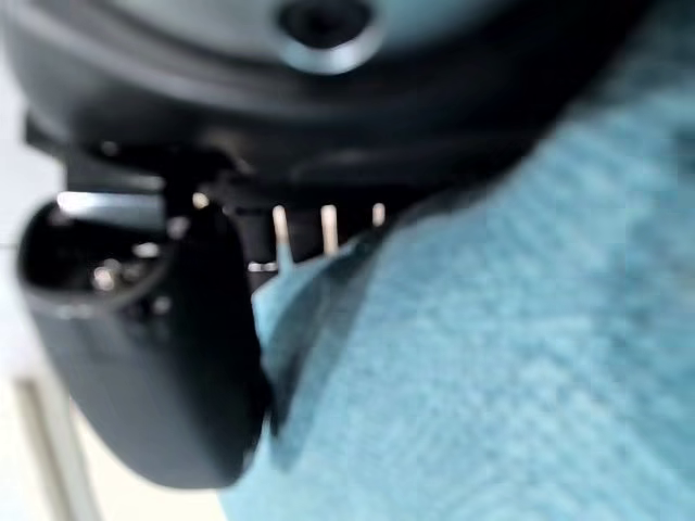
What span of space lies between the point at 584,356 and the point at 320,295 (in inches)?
2.13

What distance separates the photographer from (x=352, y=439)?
2.46 inches

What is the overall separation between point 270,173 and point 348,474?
0.202 ft

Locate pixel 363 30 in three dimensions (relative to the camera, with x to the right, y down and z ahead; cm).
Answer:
(0.2, -2.9, 4.0)

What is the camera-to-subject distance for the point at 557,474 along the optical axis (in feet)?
0.126

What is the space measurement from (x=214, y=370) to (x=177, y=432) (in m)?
0.017

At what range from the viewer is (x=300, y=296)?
0.087 metres

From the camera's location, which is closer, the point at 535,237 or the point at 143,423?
the point at 535,237

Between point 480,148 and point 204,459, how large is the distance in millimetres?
88

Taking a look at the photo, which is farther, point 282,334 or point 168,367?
point 282,334

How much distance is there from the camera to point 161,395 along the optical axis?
0.206 ft

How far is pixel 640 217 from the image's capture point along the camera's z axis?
35mm

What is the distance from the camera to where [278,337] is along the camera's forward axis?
89 millimetres

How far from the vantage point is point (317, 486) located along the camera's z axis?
0.073 metres

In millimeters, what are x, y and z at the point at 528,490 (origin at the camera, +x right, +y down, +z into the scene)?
(23, 27, 41)

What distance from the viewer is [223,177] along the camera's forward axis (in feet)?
0.215

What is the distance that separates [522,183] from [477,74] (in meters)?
0.016

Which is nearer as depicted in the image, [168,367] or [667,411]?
[667,411]

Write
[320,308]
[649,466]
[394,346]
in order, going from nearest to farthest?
[649,466], [394,346], [320,308]

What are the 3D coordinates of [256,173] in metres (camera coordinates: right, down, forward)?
(-0.018, -0.019, 0.064)

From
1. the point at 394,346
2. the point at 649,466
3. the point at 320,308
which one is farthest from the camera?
the point at 320,308

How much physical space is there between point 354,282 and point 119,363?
44mm

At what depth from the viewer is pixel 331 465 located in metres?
0.068
